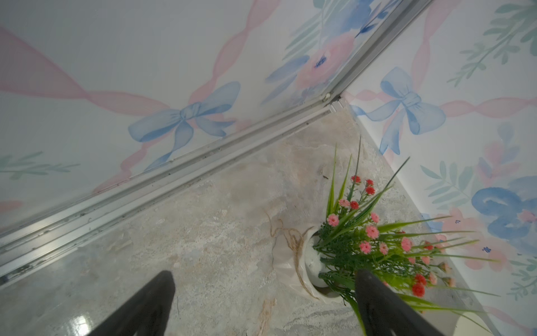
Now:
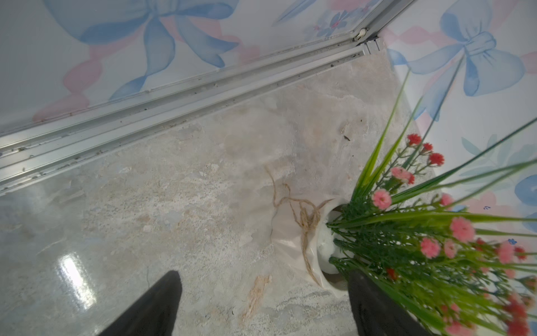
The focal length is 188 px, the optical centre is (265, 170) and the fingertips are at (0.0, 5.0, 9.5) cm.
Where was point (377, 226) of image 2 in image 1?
[339, 240]
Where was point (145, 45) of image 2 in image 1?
[175, 135]
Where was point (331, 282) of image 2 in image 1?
[322, 293]
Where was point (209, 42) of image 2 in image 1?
[215, 125]
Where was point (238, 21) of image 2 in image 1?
[235, 109]
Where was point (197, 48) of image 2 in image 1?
[208, 129]
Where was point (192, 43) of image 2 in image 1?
[205, 127]
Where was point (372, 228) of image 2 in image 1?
[336, 241]
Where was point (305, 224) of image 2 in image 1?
[294, 247]
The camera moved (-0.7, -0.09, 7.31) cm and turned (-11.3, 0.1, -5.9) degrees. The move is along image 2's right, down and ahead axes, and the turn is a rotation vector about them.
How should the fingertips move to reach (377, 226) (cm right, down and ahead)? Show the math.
Same point in image 1: (339, 240)
Lens distortion: small
Without the rotation = (339, 240) rotated by (11.3, -0.1, 5.9) degrees = (329, 207)
Parallax in x = 329 - 377 = -48 px
Pixels from centre = 329 - 265 = 64 px
Depth = (focal length * move right - pixels from centre * move ahead) / parallax = (188 * (-0.7) - 64 * 7.31) / (-48) = (-131.6 - 467.84) / (-48) = -599.44 / (-48) = 12.5 cm
Right of the camera ≈ 7.5 cm
Down from the camera ≈ 3.4 cm
Offset = (right, down, depth) - fingertips = (7.5, 3.4, 12.5) - (0.0, 5.0, 9.5) = (7.5, -1.6, 3.0) cm
Between the fingers? no
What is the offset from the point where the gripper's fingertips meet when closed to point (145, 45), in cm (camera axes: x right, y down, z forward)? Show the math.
Same point in image 1: (175, 135)
Lens distortion: small, but non-square pixels can throw off triangulation
Depth by eye ≈ 17.2 cm
Right of the camera ≈ -11.0 cm
Down from the camera ≈ -10.8 cm
Offset = (right, down, depth) - fingertips = (-11.0, -10.8, 17.2) - (0.0, 5.0, 9.5) = (-11.0, -15.8, 7.7) cm
Between the fingers? no
